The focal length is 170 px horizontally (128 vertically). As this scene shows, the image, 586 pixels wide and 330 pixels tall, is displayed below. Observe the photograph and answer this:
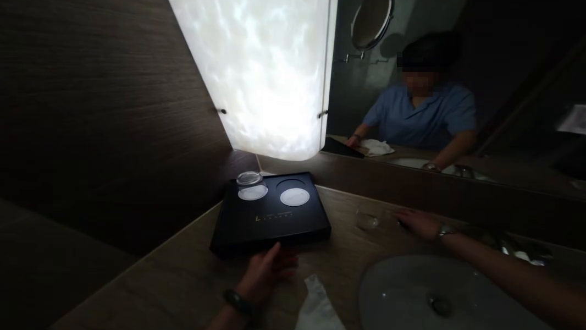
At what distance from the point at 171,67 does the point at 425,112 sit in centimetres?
93.7

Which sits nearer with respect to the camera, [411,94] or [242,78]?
[242,78]

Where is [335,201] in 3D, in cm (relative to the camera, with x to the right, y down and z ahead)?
(14.4, 16.5, 57.7)

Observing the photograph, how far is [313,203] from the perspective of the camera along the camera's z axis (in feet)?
1.619

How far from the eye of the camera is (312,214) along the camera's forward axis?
18.19 inches

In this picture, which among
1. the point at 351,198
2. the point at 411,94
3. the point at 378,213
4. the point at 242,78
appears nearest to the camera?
the point at 242,78

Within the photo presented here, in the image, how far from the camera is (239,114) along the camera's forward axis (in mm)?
446

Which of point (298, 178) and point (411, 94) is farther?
point (411, 94)

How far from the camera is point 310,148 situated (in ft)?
1.540

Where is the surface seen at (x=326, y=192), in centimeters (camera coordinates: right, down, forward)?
(12.1, 13.1, 61.8)

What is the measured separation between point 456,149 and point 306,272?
2.323 feet

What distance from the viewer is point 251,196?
21.12 inches

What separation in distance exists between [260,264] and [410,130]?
3.197 ft

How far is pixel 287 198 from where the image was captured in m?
0.512

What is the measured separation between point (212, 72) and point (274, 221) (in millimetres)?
467

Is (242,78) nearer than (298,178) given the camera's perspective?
Yes

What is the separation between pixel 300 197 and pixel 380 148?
631 millimetres

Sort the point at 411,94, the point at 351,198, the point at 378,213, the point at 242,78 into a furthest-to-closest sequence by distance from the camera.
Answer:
the point at 411,94 → the point at 351,198 → the point at 378,213 → the point at 242,78

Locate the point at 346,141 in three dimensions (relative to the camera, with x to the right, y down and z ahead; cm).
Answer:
(27.9, -16.2, 86.9)

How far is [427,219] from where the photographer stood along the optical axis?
0.368 m

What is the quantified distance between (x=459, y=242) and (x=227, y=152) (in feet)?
2.070

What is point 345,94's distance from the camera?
1403mm

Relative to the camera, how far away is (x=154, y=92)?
36.6 centimetres
